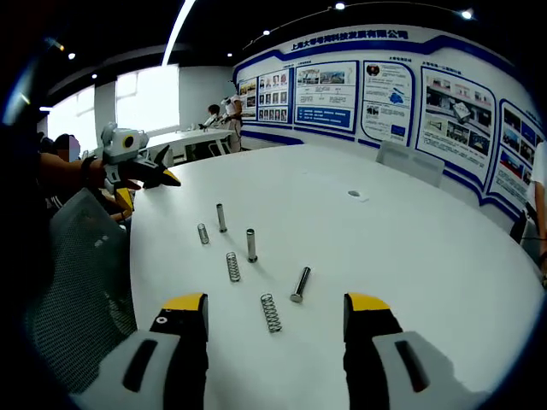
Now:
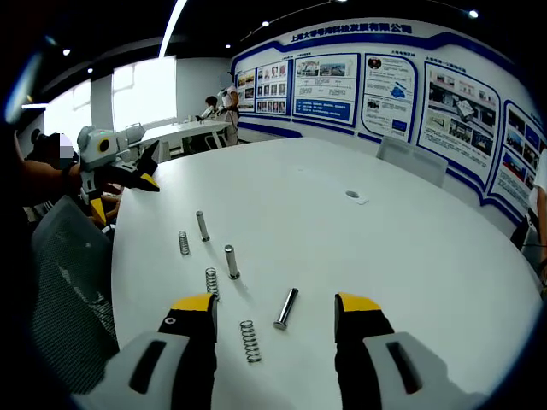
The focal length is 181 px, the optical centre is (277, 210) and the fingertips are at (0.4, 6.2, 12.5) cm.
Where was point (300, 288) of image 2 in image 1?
[312, 268]
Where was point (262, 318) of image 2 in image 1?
[280, 292]
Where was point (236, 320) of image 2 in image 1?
[257, 295]
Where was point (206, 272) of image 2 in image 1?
[227, 257]
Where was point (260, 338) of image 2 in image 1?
[279, 310]
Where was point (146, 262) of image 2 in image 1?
[166, 251]
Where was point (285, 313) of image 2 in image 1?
[301, 287]
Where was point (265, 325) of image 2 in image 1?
[283, 298]
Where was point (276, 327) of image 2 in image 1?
[293, 300]
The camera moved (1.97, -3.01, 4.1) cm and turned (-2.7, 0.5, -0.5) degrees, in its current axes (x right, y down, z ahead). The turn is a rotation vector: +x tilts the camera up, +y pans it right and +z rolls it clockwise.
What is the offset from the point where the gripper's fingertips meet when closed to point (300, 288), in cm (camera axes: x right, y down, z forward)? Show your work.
Match in image 1: (312, 268)
Lens distortion: too large to triangulate
Estimated depth ≈ 23.5 cm
Right of the camera ≈ 3.3 cm
Down from the camera ≈ 11.1 cm
Offset = (right, down, depth) - fingertips = (3.3, 11.1, 23.5) - (0.4, 6.2, 12.5) = (2.9, 4.9, 11.0) cm
Between the fingers? no
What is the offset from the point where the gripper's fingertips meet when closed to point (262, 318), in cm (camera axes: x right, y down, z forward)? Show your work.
Match in image 1: (280, 292)
Lens distortion: too large to triangulate
Estimated depth ≈ 19.6 cm
Right of the camera ≈ -1.8 cm
Down from the camera ≈ 13.5 cm
Offset = (right, down, depth) - fingertips = (-1.8, 13.5, 19.6) - (0.4, 6.2, 12.5) = (-2.2, 7.3, 7.1) cm
Between the fingers? no
